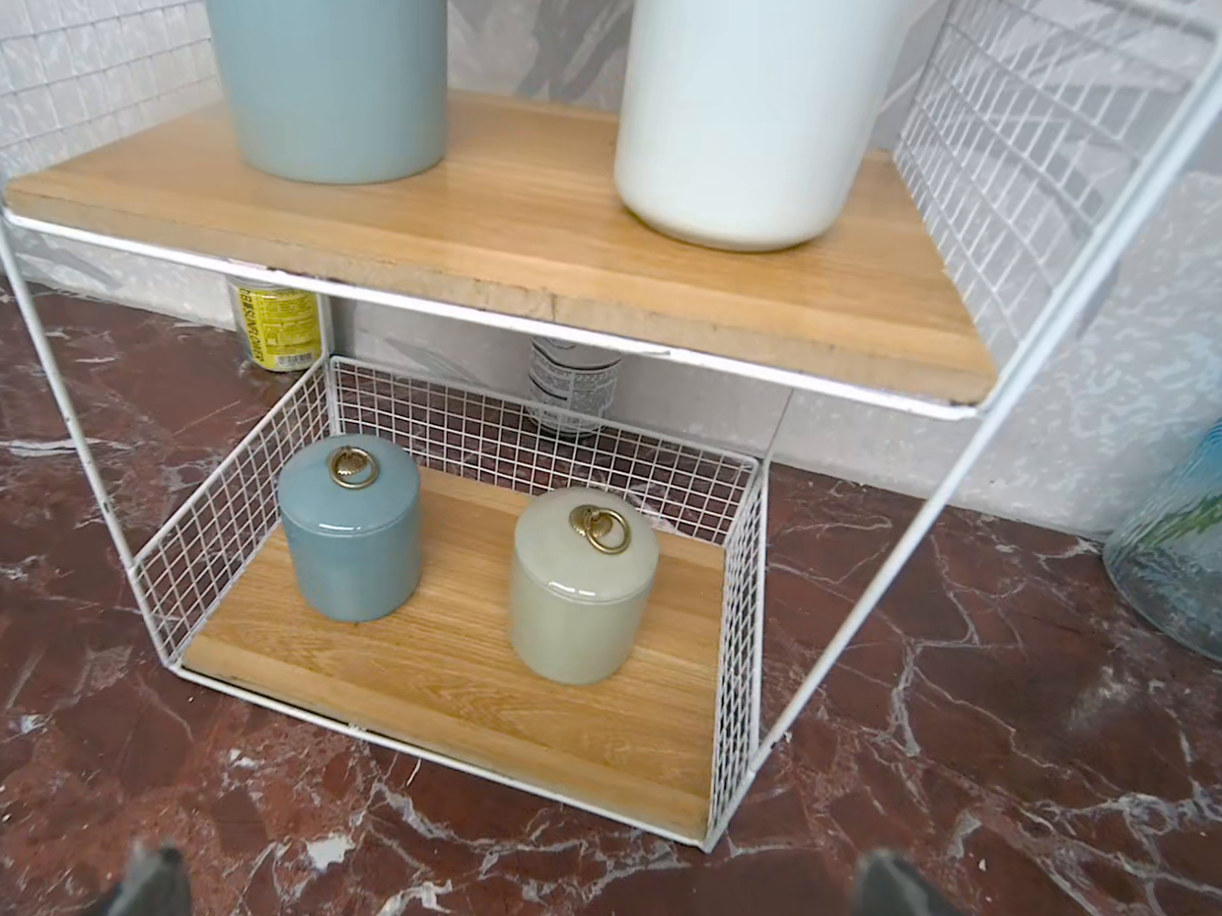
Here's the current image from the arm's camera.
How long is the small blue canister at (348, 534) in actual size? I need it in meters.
0.101
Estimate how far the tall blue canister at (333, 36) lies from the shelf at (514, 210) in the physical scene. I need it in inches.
2.9
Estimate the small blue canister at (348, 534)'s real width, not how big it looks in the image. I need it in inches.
2.8
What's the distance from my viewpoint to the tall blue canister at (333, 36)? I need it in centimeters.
20.8
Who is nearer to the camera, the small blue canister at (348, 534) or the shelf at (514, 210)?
shelf
